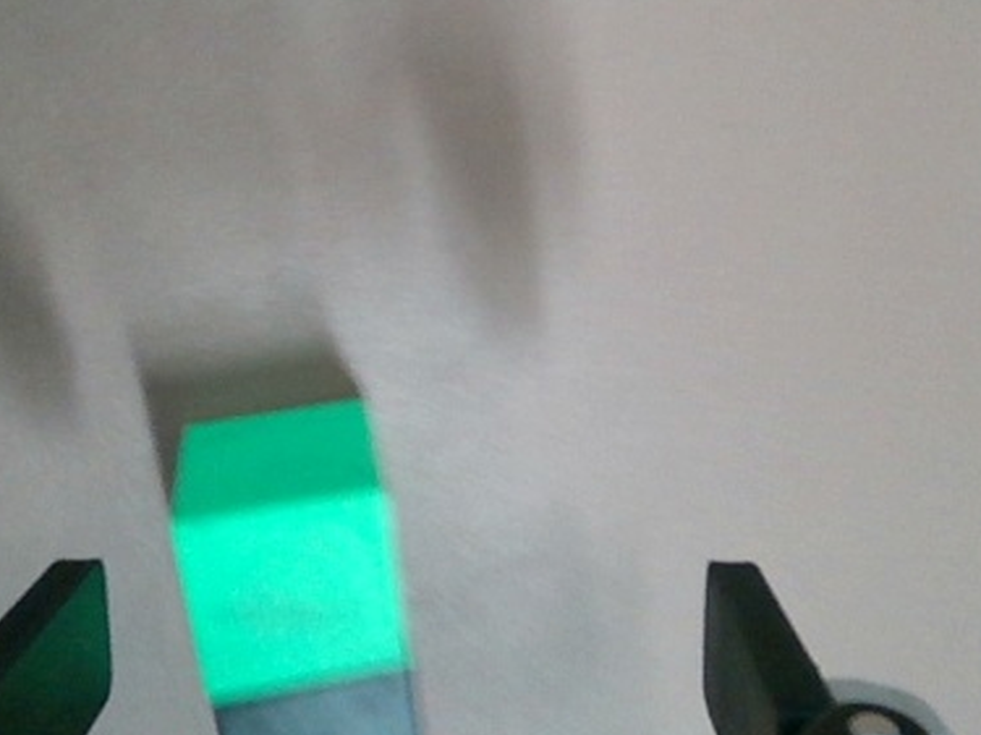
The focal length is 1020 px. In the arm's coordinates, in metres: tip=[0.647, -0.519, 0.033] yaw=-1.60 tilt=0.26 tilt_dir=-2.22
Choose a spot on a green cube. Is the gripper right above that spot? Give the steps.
Green cube: at (283, 508)
Where the gripper would land: (410, 627)
Offset right in the picture ≈ -0.019 m
Offset up in the picture ≈ 0.025 m
Picture right, in the arm's axes = (cos(yaw), sin(yaw)) = (cos(-1.60), sin(-1.60)) = (-0.029, -1.000)
Picture up, in the arm's axes = (-sin(yaw), cos(yaw)) = (1.000, -0.029)
Move = offset right × picture right + offset up × picture up = -0.019 × (-0.029, -1.000) + 0.025 × (1.000, -0.029) = (0.026, 0.018) m
New position = tip + move = (0.647, -0.519) + (0.026, 0.018) = (0.673, -0.501) m
Length of the move = √(0.026² + 0.018²) = 0.032 m
Lined up (within 0.02 m)? 0.032 ≥ 0.02, so no
